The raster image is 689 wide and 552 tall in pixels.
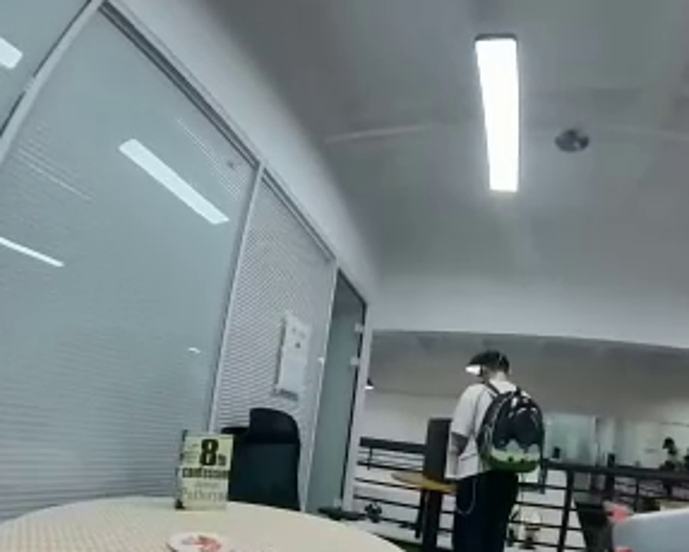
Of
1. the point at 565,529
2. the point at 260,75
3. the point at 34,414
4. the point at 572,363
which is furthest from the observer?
the point at 572,363

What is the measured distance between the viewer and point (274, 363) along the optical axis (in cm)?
203.7

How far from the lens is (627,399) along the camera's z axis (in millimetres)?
3803

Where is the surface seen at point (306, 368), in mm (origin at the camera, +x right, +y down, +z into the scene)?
(-259, 610, 2379)

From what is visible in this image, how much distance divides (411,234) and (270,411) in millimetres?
2721

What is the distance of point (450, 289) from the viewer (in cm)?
361.5

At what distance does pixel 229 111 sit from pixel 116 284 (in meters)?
1.084

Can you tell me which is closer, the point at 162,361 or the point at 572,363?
the point at 162,361

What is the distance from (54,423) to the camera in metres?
0.836

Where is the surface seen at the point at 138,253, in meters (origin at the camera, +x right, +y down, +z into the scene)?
(-0.736, -0.117, 1.248)

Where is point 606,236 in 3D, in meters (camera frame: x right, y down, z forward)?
(2.511, -0.534, 3.263)

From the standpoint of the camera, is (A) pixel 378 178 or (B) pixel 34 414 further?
(A) pixel 378 178

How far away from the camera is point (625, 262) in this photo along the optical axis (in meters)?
3.135

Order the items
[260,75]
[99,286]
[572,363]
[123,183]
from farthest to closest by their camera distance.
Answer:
[572,363] → [260,75] → [123,183] → [99,286]

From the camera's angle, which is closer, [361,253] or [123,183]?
[123,183]

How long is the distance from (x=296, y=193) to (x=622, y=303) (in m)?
3.026

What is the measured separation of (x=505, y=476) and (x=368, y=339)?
1.994 m

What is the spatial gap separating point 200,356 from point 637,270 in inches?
149.59

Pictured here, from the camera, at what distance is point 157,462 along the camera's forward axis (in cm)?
116.4

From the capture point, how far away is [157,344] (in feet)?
4.193

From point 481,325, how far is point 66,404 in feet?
10.809

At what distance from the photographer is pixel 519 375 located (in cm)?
435.4

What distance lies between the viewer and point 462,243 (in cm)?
372.0
